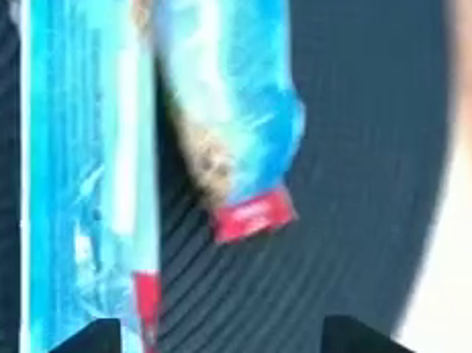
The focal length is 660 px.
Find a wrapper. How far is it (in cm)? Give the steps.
Location: (90, 245)
Edge pixels: (21, 205), (155, 200)
Span in the image = sqrt((155 - 21)^2 + (205 - 200)^2) = 134 px
True span ≈ 3.4 cm
Distance from the camera = focal length * true span / span in the image = 660 * 3.4 / 134 = 16.7 cm
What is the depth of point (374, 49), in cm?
22.7
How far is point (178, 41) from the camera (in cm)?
18.2
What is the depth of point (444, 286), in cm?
23.5
